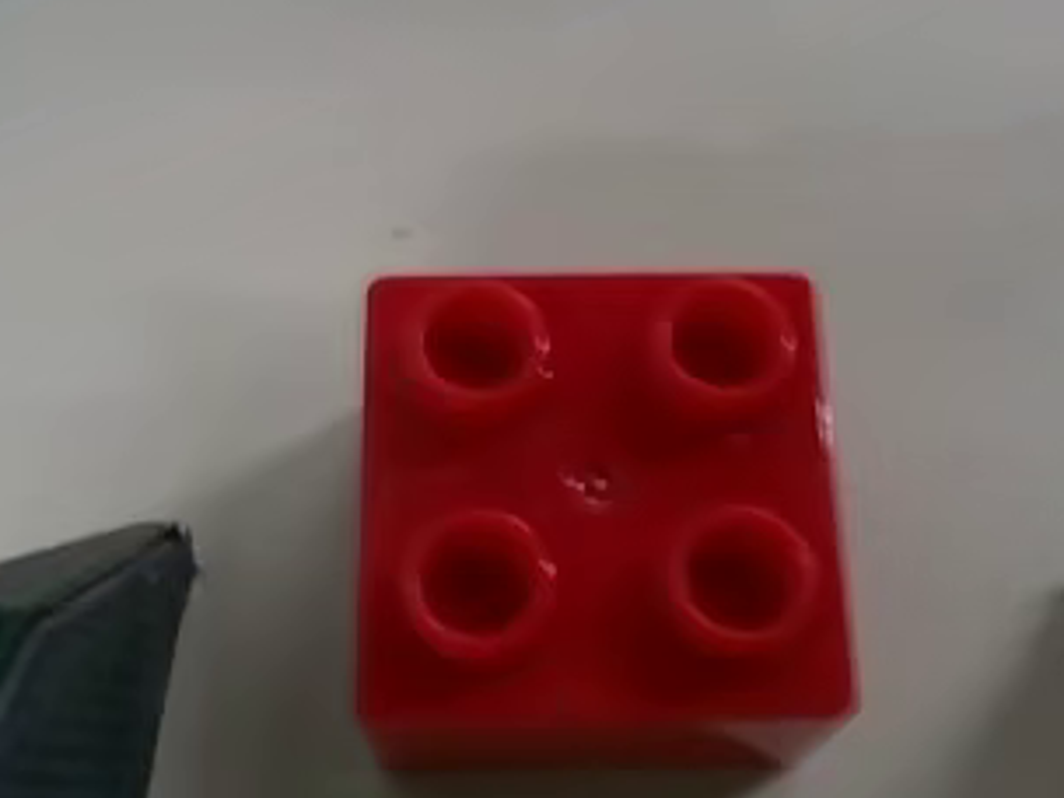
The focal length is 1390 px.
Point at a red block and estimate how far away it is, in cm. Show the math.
Location: (600, 523)
Edges: (362, 521), (838, 521)
Size in the image = 838 - 362 = 476 px
True size ≈ 3.1 cm
Distance from the camera = focal length · true size / size in the image = 1390 · 3.1 / 476 = 9.1 cm
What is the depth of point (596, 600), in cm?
9.0
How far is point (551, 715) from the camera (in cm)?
8.7
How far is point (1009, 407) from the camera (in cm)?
11.3
